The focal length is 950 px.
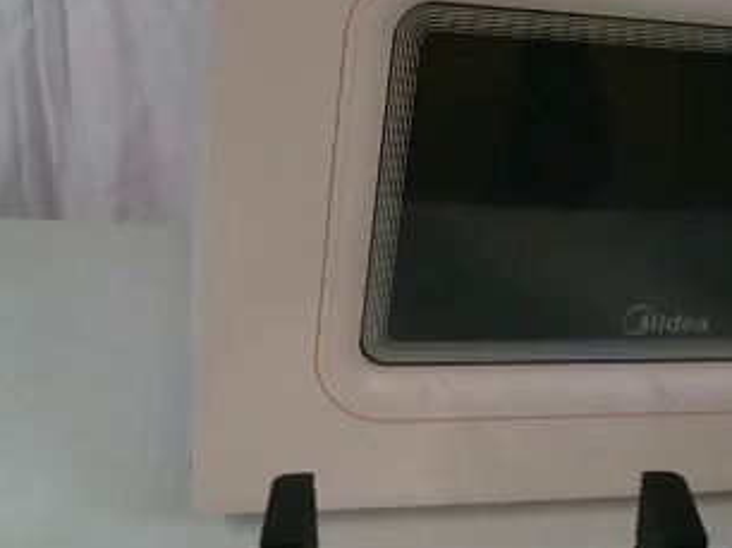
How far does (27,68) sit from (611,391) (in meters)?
0.442

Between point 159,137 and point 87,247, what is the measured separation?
11.4 cm

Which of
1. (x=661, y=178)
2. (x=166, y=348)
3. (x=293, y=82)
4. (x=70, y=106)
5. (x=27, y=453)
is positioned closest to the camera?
(x=293, y=82)

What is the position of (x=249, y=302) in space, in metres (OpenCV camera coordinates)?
(-0.036, 0.009, 0.303)

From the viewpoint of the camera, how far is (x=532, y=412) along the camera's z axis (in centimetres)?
34.4

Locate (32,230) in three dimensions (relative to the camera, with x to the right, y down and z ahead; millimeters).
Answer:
(-198, -26, 576)

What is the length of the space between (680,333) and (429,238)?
0.109 m

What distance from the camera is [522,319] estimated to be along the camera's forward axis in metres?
0.334

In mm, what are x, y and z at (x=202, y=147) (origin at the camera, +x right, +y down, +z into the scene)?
(-47, -37, 277)

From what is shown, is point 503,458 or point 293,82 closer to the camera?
point 293,82

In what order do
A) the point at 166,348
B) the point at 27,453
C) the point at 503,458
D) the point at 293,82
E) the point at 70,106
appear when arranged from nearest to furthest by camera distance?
the point at 293,82 < the point at 503,458 < the point at 27,453 < the point at 166,348 < the point at 70,106

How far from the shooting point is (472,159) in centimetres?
30.1

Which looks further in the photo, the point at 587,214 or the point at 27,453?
the point at 27,453

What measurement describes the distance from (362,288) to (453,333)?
41 mm

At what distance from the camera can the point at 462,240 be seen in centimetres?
31.5

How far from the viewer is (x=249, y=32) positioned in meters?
0.262

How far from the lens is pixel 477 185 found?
1.003 feet

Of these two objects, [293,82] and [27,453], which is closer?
[293,82]

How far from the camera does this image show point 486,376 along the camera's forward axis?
1.109 feet

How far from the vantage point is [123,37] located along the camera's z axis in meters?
0.612

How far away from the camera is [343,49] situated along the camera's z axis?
0.269 meters

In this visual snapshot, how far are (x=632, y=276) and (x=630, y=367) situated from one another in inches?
1.44

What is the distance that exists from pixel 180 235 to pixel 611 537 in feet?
1.083
